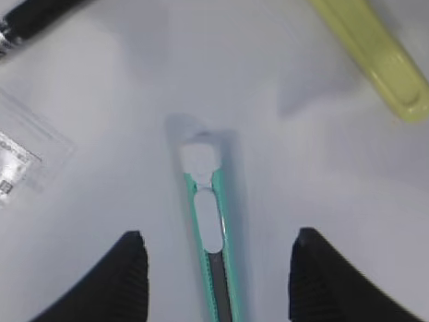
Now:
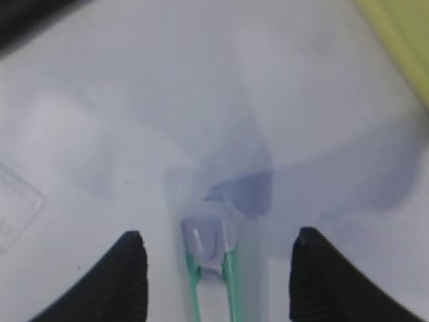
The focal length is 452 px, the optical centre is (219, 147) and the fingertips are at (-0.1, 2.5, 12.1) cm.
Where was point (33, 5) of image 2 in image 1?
out of view
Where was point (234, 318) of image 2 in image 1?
[223, 222]
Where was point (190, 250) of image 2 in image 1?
[187, 171]
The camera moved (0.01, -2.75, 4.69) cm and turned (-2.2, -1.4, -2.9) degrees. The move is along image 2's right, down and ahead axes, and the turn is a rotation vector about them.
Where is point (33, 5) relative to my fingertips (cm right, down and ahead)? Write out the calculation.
Same point in image 1: out of view, so can't triangulate
Depth by eye ≈ 11.6 cm
Right of the camera = (x - centre x) · depth / focal length = (33 - 219) · 11.6 / 452 = -4.8 cm
Down from the camera = (y - centre y) · depth / focal length = (5 - 147) · 11.6 / 452 = -3.6 cm
Offset = (right, down, depth) - fingertips = (-4.8, -3.6, 11.6) - (-0.1, 2.5, 12.1) = (-4.7, -6.1, -0.5) cm
Would the fingertips close on that exact spot? no
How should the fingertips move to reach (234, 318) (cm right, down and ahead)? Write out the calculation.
Same point in image 1: (223, 222)
Lens distortion: small
With the camera's turn undone = (223, 222) rotated by (2.2, 1.4, 2.9) degrees = (231, 205)
Parallax in y = 205 - 318 = -113 px
Pixels from centre = 205 - 147 = 58 px
Depth = (focal length · move down - pixels from centre · move ahead) / parallax = (452 · (-2.75) - 58 · 4.69) / (-113) = (-1243 - 272.02) / (-113) = -1515.02 / (-113) = 13.4 cm
Right of the camera = (x - centre x) · depth / focal length = (234 - 219) · 13.4 / 452 = 0.4 cm
Down from the camera = (y - centre y) · depth / focal length = (318 - 147) · 13.4 / 452 = 5.1 cm
Offset = (right, down, depth) - fingertips = (0.4, 5.1, 13.4) - (-0.1, 2.5, 12.1) = (0.5, 2.6, 1.3) cm
Would the fingertips close on that exact spot? no
